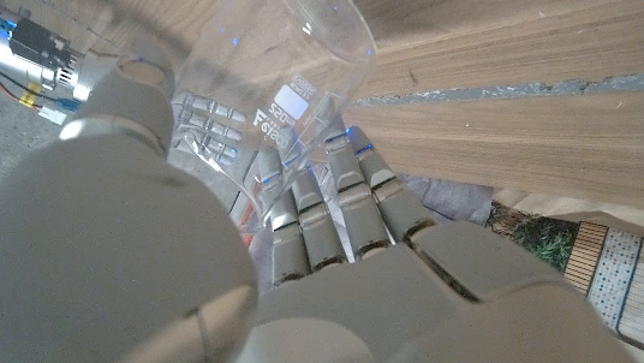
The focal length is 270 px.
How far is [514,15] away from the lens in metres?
0.190

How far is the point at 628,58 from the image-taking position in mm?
187

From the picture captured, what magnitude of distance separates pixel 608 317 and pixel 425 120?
318 mm

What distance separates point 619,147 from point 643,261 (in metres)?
0.174

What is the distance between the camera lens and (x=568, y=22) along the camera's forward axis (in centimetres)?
18.1

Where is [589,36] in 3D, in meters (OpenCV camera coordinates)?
(0.179, -0.089, 0.184)

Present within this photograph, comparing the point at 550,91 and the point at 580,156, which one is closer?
the point at 550,91

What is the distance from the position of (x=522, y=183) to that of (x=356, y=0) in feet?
1.188

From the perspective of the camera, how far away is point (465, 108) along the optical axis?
30.2 centimetres

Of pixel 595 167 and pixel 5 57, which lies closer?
pixel 5 57

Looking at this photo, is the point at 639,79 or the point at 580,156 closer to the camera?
the point at 639,79

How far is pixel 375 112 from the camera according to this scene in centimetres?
38.6

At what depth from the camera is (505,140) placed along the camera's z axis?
1.076 feet

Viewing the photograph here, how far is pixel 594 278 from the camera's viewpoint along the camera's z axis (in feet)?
1.134

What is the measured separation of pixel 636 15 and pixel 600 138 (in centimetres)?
14.6

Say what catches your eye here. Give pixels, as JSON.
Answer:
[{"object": "beaker", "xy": [287, 77]}]

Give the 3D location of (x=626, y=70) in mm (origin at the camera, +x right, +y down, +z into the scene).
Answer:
(217, -72, 195)

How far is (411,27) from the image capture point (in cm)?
23.2
